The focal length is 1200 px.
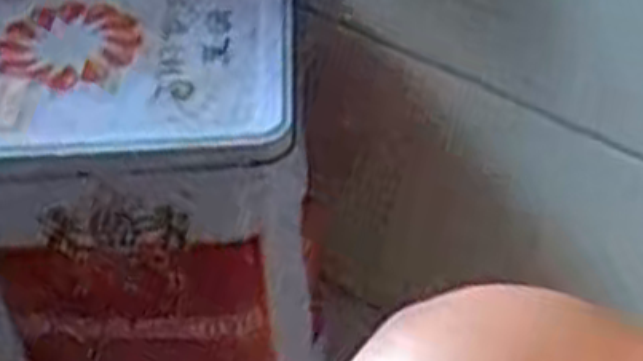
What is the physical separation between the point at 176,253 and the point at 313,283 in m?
0.102

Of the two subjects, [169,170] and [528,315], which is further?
[169,170]

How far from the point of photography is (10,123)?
750 millimetres

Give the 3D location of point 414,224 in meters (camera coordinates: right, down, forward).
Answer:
(0.062, 0.030, 0.806)

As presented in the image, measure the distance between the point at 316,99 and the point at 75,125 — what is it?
0.151 meters

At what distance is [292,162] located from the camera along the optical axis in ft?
2.464

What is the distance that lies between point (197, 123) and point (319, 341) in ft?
0.664

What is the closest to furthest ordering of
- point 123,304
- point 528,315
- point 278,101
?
point 528,315 → point 278,101 → point 123,304

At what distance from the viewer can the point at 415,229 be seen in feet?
2.666

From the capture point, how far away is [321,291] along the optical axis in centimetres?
83.4

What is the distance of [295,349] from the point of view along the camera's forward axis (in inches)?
33.48

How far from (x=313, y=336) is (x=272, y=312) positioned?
0.045 m

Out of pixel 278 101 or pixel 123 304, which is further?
pixel 123 304

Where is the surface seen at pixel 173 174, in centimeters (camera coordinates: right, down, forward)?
(-9.2, -0.3, 74.5)

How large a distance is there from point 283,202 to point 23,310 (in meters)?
0.204

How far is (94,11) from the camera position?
823 millimetres

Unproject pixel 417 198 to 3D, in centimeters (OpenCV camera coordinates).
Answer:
(6.3, 1.2, 78.4)

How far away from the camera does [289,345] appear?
0.846m

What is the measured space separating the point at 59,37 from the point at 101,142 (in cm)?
10.5

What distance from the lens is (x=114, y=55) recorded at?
79.9cm

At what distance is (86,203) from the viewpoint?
2.481 ft

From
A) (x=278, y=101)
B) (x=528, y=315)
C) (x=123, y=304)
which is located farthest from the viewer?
(x=123, y=304)
